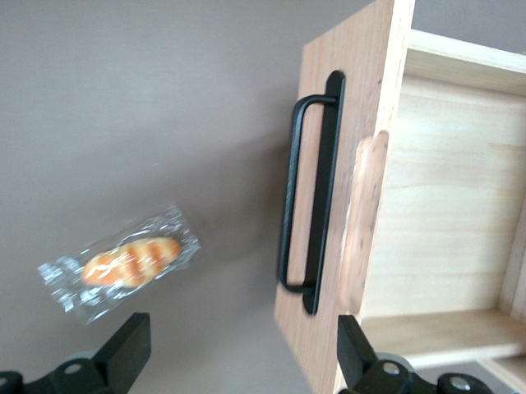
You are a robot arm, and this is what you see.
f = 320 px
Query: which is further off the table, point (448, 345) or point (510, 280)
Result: Point (448, 345)
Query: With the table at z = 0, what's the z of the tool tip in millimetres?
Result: ~326 millimeters
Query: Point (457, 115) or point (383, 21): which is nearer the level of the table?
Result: Point (457, 115)
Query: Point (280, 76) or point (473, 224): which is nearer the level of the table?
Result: Point (280, 76)
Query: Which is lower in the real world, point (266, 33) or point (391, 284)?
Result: Point (266, 33)
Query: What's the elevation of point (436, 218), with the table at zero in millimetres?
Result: ~190 millimeters
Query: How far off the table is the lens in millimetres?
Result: ~472 millimeters
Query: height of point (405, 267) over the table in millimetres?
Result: ~189 millimeters
